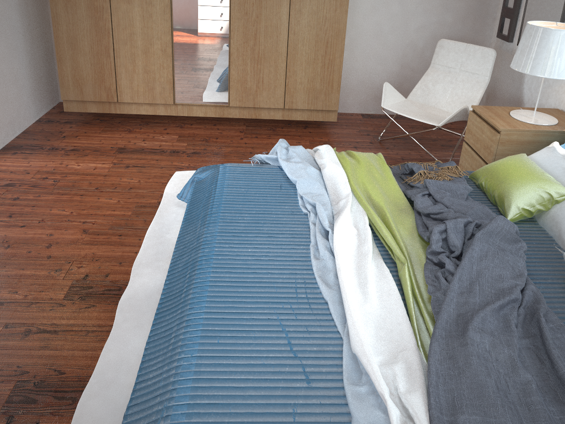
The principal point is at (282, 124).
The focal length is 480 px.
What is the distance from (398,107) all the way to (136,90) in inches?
81.1

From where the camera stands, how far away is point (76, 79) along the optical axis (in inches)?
147

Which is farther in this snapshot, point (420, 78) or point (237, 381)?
point (420, 78)

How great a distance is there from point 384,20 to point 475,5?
80 centimetres

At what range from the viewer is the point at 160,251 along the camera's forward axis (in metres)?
2.41

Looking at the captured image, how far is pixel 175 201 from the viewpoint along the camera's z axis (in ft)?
9.42

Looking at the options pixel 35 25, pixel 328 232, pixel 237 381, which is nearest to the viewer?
pixel 237 381

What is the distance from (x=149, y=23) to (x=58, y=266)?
6.37 feet

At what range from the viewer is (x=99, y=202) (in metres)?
2.82

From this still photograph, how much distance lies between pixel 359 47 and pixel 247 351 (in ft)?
10.7

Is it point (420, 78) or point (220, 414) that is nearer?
point (220, 414)

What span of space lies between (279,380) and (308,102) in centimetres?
263

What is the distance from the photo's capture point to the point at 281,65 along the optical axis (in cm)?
374

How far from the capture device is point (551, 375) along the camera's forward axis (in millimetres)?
1329

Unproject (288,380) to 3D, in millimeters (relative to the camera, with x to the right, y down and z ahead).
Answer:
(17, 744, 1403)

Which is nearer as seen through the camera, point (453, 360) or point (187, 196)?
point (453, 360)

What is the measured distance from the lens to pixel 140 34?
3.62m

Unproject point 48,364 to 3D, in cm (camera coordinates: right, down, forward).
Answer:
(-86, 88, 176)

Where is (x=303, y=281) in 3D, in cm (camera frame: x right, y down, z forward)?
(8, 59, 181)

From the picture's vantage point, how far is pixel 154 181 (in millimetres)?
3102

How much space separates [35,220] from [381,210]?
186cm

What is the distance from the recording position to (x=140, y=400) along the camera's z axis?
4.58ft

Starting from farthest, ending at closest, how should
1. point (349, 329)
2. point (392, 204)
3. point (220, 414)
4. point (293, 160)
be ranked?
1. point (293, 160)
2. point (392, 204)
3. point (349, 329)
4. point (220, 414)
